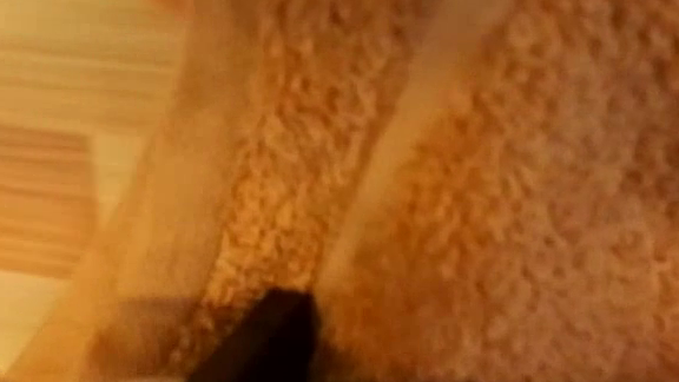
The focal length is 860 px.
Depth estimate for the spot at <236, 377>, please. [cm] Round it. About 11 cm from the camera.
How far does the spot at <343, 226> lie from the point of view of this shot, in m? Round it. It's about 0.12 m away.
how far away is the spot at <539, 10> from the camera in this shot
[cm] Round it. It's roughly 11 cm from the lens.
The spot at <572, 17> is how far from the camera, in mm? Looks like 105 mm.
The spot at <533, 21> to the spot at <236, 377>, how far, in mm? Around 59 mm.
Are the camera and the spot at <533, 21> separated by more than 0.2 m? No.
